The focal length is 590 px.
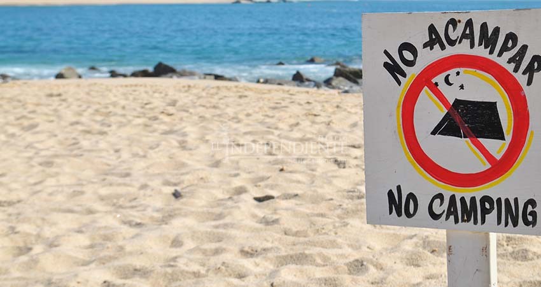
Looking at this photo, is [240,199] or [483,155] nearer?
[483,155]

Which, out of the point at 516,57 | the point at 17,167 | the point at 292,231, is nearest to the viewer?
the point at 516,57

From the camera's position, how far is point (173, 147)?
196 inches

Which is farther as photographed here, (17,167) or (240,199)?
(17,167)

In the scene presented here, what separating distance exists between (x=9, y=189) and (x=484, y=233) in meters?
3.38

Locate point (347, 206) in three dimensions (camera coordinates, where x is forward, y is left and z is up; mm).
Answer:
(3418, -445, -364)

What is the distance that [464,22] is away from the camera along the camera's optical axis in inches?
55.1

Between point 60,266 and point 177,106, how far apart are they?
14.3 feet

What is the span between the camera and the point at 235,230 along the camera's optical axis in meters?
3.15

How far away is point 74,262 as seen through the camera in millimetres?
2848

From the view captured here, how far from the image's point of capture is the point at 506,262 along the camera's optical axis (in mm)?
2609

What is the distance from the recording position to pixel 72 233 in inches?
126

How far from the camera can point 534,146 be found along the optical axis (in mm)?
1384

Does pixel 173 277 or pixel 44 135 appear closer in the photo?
pixel 173 277

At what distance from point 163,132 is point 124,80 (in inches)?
273

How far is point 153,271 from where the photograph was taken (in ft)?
8.84

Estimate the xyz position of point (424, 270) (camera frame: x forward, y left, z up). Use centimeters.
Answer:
(258, -67, -55)

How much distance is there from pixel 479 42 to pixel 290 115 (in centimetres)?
488

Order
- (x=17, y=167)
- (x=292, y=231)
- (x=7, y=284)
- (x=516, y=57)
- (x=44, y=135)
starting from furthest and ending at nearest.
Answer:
(x=44, y=135)
(x=17, y=167)
(x=292, y=231)
(x=7, y=284)
(x=516, y=57)

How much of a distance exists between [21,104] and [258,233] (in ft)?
16.9

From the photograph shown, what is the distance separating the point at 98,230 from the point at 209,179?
1.01 metres

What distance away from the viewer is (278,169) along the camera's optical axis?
423 centimetres

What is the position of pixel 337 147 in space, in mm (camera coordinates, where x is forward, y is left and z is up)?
(4789, -541, -28)
